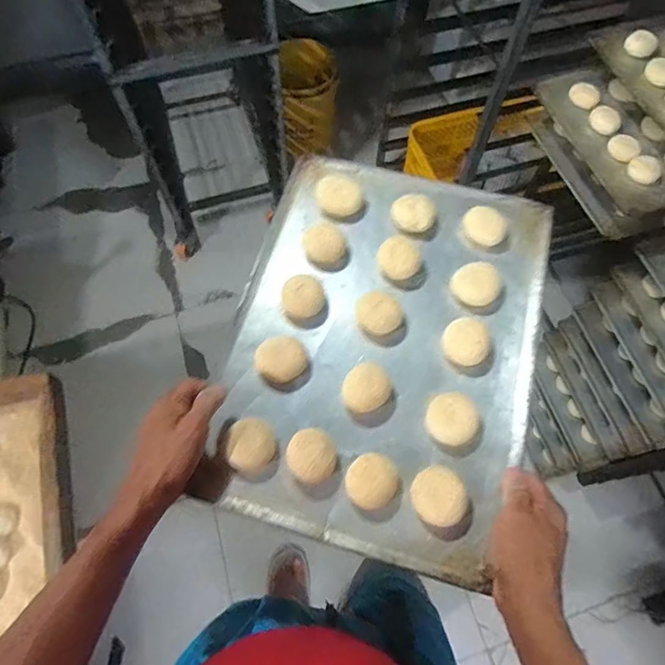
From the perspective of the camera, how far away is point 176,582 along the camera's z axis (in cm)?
113.2

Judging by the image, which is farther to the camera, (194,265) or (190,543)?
(194,265)

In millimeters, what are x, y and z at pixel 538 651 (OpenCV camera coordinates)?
(153, 237, 338)

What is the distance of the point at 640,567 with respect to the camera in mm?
1220

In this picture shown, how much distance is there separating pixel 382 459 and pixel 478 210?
0.331m

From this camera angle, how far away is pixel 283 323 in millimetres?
537

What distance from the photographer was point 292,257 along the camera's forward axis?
0.563 meters

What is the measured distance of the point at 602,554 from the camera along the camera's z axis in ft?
4.122

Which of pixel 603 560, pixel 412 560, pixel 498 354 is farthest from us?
pixel 603 560

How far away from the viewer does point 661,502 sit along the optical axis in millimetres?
1226

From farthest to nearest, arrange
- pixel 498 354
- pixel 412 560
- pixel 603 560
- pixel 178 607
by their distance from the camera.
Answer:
pixel 603 560 > pixel 178 607 > pixel 498 354 > pixel 412 560

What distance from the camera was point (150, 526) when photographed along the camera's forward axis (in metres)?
0.421

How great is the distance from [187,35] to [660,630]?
2.474m

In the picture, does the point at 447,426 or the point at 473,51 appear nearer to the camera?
the point at 447,426

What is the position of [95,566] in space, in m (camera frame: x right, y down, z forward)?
(-0.194, 0.192, 0.373)

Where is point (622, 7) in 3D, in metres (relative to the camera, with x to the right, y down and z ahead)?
(0.532, -0.596, 0.835)

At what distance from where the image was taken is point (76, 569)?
376 mm

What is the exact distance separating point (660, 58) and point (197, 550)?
142.2 cm

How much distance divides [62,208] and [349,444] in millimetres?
1771

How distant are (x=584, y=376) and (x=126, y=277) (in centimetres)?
152.0

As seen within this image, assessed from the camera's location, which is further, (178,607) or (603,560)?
(603,560)

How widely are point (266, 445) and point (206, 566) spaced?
89.7 cm

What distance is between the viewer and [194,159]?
72.32 inches
